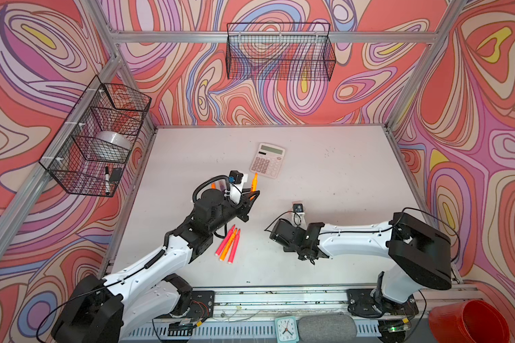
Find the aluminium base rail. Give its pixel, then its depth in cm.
(250, 314), 73.5 cm
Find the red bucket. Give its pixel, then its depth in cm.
(445, 321), 71.3 cm
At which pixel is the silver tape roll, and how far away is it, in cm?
(108, 146), 70.9 cm
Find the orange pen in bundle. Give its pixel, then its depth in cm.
(232, 237), 86.9 cm
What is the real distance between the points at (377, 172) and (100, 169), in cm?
103.7
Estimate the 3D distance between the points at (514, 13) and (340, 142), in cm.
68.3
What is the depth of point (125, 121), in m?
0.80
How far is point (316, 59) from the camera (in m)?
1.05
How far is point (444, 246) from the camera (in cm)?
47.0
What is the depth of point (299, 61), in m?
1.04
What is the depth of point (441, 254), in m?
0.46
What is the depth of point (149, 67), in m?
1.03
